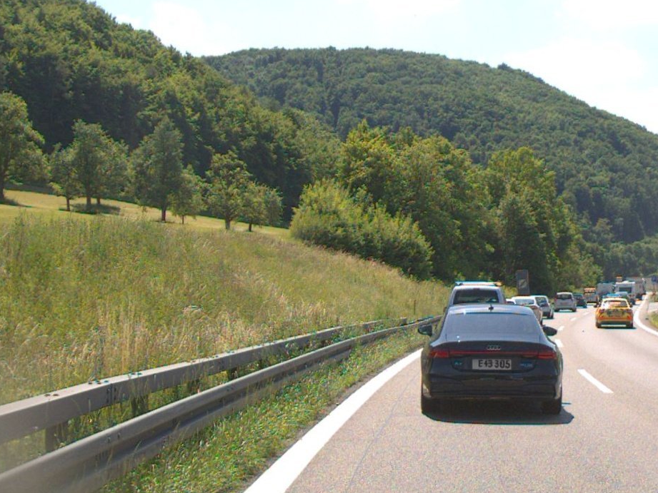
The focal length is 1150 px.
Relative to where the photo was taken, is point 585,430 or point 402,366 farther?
point 402,366

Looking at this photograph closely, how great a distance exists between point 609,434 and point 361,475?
154 inches

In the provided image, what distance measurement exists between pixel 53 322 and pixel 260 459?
36.9 ft

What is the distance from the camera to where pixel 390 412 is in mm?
15409

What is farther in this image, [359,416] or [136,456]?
[359,416]

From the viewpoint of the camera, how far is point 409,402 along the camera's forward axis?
16.7 meters

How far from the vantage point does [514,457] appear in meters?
11.0

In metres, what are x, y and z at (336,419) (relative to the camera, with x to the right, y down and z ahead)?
(0.09, 2.08, 14.48)

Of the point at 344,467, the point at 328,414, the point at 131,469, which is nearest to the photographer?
the point at 131,469

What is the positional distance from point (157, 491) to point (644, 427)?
8180 mm

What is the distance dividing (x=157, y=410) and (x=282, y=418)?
3.08 meters

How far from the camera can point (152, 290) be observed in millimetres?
24996

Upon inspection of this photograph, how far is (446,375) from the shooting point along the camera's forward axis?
14.2m

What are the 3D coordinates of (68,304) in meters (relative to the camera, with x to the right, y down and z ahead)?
(-4.68, 1.00, 21.24)

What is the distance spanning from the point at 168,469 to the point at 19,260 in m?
14.3

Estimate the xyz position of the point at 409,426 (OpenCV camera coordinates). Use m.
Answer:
(0.96, 2.06, 13.77)

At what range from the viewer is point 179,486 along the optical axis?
770 centimetres

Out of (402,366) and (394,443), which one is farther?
(402,366)

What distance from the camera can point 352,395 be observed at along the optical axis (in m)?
17.8

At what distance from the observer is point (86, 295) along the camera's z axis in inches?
883

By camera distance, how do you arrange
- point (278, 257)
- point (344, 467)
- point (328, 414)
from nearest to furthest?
1. point (344, 467)
2. point (328, 414)
3. point (278, 257)

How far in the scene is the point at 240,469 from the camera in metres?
9.45

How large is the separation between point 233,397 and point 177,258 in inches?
874
